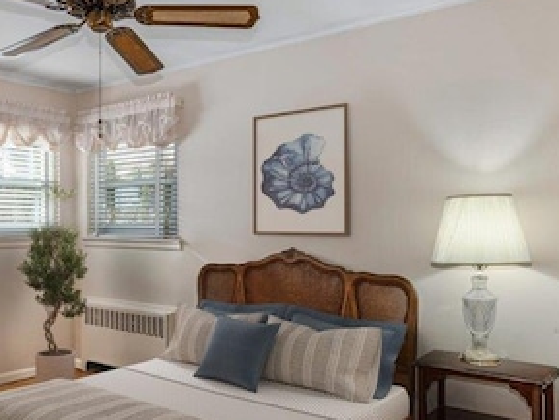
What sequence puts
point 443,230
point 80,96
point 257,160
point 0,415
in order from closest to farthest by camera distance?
point 0,415 < point 443,230 < point 257,160 < point 80,96

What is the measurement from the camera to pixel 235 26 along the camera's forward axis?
278cm

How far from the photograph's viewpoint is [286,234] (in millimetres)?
4166

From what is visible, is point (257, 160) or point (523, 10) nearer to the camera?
point (523, 10)

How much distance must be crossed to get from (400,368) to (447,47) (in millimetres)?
1814

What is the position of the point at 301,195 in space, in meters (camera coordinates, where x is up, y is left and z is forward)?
(0.09, -0.12, 4.11)

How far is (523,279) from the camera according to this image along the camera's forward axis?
11.4ft

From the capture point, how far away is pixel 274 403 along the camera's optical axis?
3053mm

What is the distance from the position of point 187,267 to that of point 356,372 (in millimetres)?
1787

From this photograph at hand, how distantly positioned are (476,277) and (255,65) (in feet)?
6.64

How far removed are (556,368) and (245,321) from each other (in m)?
1.55

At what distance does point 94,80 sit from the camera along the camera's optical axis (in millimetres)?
5015

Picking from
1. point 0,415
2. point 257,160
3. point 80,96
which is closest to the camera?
point 0,415

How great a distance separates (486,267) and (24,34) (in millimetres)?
3077

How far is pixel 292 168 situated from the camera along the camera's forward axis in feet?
13.6

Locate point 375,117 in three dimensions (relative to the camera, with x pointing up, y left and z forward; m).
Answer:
(0.55, -0.54, 3.91)

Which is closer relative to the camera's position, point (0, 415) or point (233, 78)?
point (0, 415)

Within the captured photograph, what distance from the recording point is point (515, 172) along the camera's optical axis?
3511mm

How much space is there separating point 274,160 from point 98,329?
2.19 meters

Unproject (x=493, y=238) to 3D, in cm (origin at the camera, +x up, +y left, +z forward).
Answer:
(-14, -100, 324)

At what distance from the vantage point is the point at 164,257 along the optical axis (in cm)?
473

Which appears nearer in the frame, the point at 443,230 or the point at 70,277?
the point at 443,230

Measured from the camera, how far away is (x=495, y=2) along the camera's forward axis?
3580 millimetres
